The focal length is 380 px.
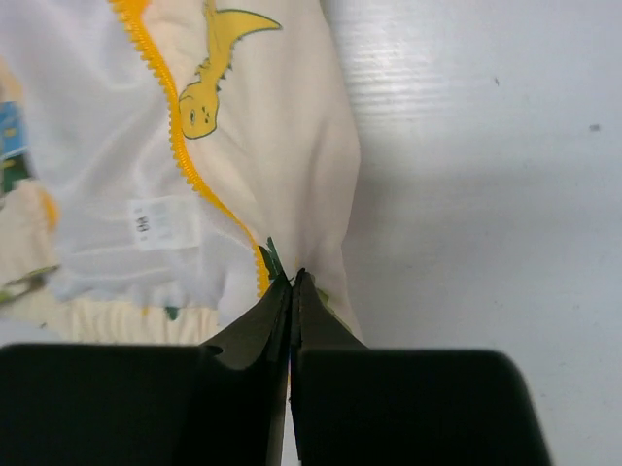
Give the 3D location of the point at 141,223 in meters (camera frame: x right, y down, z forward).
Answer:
(-0.092, -0.008, 0.206)

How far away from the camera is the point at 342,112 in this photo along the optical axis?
0.568ft

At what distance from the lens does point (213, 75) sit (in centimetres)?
16.8

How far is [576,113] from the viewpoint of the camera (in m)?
0.184

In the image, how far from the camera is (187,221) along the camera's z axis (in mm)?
201

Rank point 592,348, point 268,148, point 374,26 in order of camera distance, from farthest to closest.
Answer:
point 592,348 → point 374,26 → point 268,148

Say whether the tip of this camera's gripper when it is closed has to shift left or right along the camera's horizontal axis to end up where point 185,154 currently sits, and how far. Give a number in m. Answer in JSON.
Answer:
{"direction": "left", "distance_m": 0.054}

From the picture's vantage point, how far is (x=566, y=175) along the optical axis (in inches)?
7.53

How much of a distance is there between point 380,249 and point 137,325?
0.154 m

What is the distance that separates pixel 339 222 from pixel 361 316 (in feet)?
0.246

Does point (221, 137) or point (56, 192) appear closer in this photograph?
point (221, 137)

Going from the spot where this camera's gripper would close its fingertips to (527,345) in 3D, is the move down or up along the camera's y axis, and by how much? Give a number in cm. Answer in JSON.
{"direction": "down", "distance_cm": 4.5}

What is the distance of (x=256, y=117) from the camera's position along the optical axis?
16.0 cm

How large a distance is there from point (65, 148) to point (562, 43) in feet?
0.848

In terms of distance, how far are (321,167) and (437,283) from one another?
0.101 m

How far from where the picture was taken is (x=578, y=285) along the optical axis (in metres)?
0.204

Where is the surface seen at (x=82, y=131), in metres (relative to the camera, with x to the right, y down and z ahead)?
(-0.123, -0.058, 0.203)

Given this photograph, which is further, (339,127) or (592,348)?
(592,348)

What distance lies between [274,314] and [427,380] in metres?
0.071

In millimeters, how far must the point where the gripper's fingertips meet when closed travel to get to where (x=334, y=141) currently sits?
66

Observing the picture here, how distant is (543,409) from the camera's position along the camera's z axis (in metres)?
0.225

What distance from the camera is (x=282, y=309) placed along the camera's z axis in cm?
10.4

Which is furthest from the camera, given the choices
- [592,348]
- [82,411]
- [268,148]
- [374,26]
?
[592,348]

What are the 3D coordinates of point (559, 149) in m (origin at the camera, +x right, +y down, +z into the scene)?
(0.124, -0.045, 0.189)

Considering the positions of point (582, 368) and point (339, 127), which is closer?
point (339, 127)

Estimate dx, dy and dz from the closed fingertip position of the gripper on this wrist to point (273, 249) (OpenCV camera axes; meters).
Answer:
(-0.009, -0.012, 0.005)
